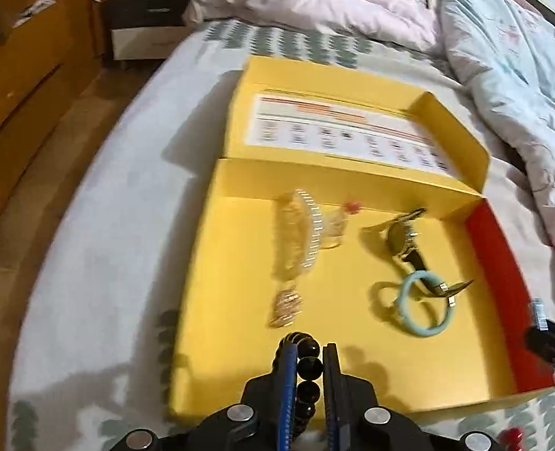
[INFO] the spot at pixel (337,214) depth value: 33.3 centimeters
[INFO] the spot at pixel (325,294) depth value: 30.5 centimeters
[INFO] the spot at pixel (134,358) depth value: 24.5 centimeters
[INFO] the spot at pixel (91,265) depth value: 30.2 centimeters
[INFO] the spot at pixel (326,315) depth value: 29.0 centimeters
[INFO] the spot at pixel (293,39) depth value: 70.9 centimeters
